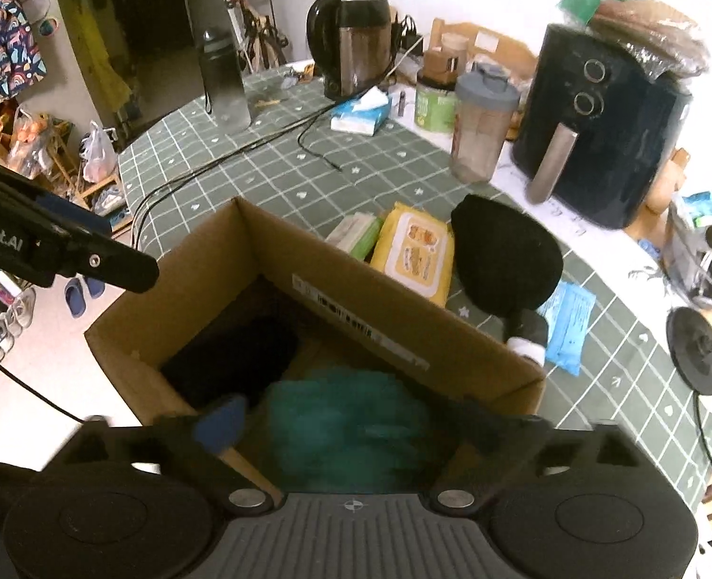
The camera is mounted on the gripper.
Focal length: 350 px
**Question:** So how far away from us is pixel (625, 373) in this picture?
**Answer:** Roughly 0.336 metres

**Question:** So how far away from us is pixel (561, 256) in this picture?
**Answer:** Roughly 0.327 metres

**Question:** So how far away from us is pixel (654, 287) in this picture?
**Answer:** Roughly 0.410 metres

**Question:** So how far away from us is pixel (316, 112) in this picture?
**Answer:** Roughly 0.649 metres

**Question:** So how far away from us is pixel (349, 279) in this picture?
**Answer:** Roughly 0.235 metres

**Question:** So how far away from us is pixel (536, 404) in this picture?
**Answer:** Roughly 0.163 metres

